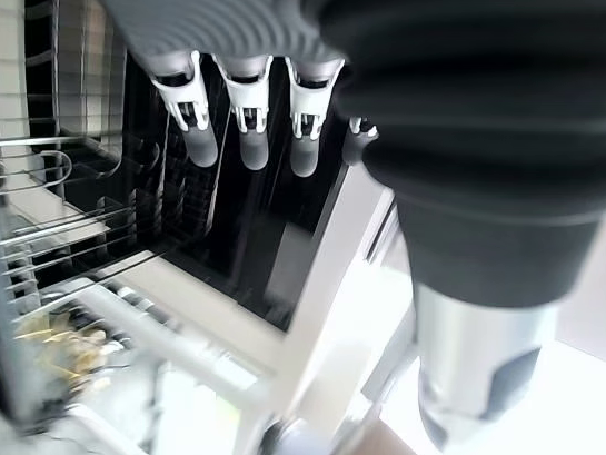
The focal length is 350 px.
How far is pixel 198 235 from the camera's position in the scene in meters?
0.51

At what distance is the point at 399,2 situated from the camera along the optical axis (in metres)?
0.06

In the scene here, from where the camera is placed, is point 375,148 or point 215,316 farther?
point 215,316

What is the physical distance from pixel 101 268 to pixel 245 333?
0.22 m

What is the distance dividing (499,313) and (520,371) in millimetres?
14

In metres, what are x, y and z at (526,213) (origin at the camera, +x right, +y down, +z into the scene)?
(0.045, -0.003, 0.069)

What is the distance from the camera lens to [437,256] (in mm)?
90

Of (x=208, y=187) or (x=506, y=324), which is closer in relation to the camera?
(x=506, y=324)

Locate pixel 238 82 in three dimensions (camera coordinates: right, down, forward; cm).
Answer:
(-2.9, -6.4, 15.4)

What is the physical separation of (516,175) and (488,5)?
0.101 feet

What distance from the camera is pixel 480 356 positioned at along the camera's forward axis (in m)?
0.10

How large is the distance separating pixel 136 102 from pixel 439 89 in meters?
0.54

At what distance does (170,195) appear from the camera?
1.709 ft

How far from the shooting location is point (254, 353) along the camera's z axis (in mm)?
488

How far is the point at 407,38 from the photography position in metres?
0.07

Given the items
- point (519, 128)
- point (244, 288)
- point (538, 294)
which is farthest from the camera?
point (244, 288)

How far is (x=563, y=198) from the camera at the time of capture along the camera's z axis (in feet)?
0.21

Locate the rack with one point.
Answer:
(57,203)
